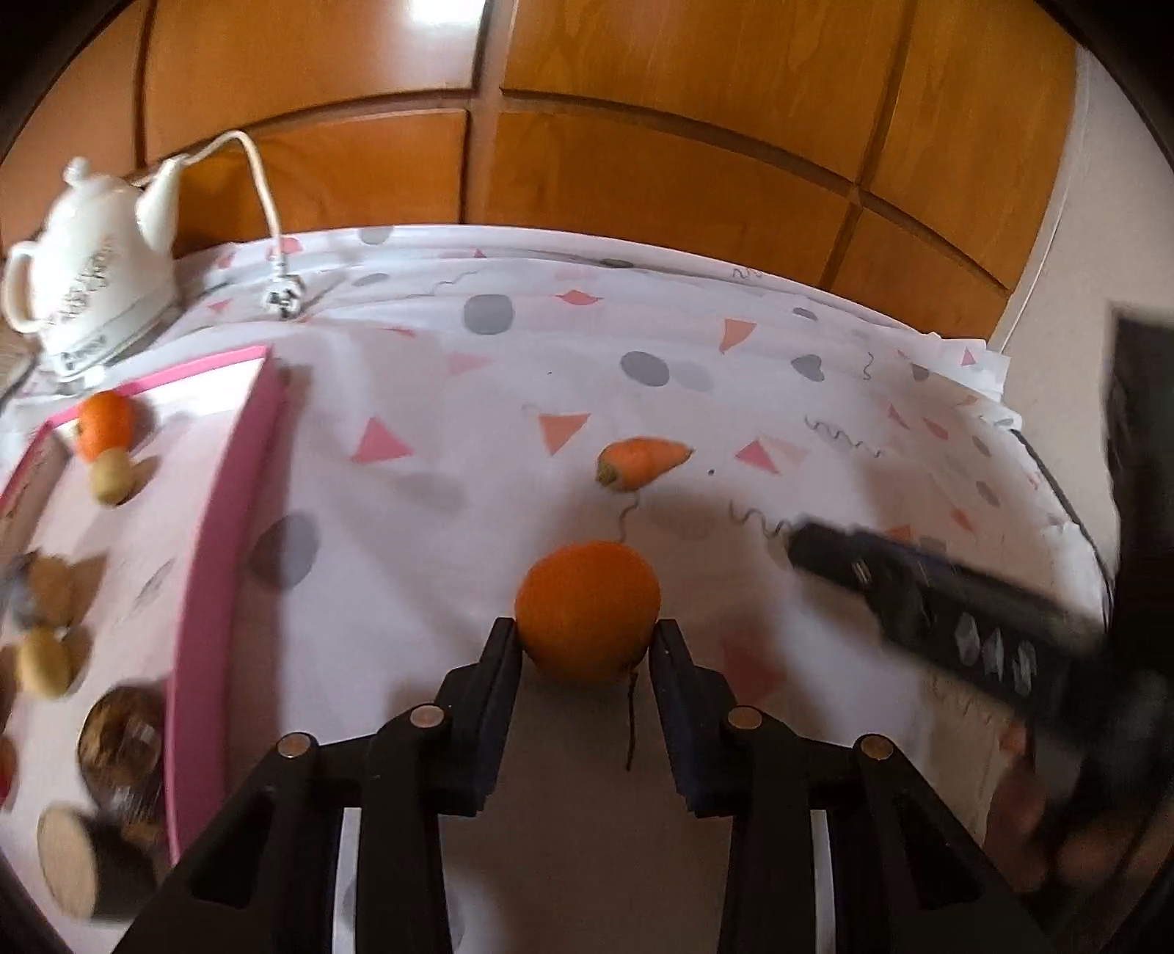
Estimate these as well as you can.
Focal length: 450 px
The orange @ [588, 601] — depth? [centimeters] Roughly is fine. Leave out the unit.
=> 10
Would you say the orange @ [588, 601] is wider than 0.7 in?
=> yes
